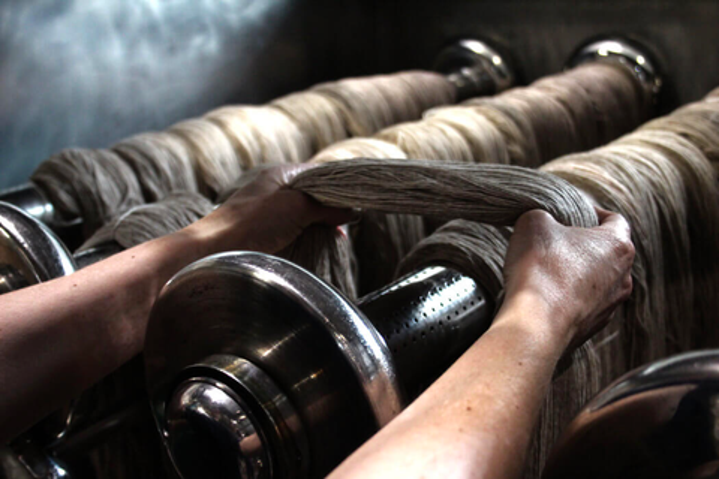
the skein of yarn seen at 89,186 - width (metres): 0.14
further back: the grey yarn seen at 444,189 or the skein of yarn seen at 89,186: skein of yarn
